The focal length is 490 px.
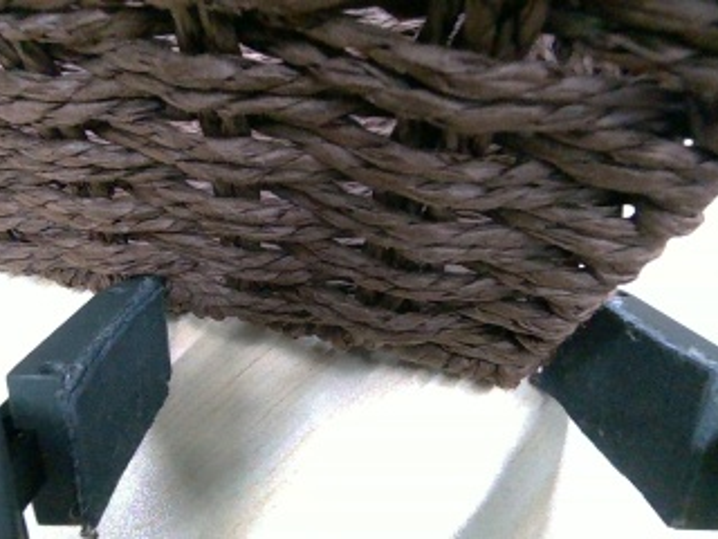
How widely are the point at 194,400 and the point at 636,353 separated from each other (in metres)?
0.078

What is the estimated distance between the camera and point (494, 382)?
0.105 meters

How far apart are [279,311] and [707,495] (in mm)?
66

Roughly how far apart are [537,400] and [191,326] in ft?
0.248

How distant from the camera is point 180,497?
0.307 ft

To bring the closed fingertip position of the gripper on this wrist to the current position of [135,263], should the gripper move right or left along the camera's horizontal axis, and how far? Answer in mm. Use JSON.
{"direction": "left", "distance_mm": 39}

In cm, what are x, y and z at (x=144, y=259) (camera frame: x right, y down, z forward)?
(-3.8, -0.2, 8.3)

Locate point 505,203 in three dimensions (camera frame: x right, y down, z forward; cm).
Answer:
(1.8, -0.8, 6.2)

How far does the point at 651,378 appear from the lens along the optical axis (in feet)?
0.232

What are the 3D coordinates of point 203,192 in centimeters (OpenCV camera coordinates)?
(-2.4, -1.2, 7.2)

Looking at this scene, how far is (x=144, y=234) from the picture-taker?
8.1cm

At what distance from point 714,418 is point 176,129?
3.10 inches

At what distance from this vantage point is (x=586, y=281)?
0.068m

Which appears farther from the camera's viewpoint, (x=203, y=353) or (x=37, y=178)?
(x=203, y=353)

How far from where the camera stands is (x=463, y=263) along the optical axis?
0.243 feet

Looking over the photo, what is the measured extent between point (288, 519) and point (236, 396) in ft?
0.088

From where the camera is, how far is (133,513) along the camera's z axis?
0.086 meters

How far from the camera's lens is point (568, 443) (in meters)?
0.104

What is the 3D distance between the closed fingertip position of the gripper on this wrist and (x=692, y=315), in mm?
78

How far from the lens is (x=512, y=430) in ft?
0.338

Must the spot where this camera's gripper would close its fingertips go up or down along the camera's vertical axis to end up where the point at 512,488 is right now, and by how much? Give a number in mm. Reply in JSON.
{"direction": "down", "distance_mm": 35}

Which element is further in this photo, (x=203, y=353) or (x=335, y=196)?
(x=203, y=353)

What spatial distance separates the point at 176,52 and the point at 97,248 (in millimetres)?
42

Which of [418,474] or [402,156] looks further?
[418,474]

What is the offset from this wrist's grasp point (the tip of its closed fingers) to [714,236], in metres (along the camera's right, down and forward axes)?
(0.090, -0.016, 0.017)
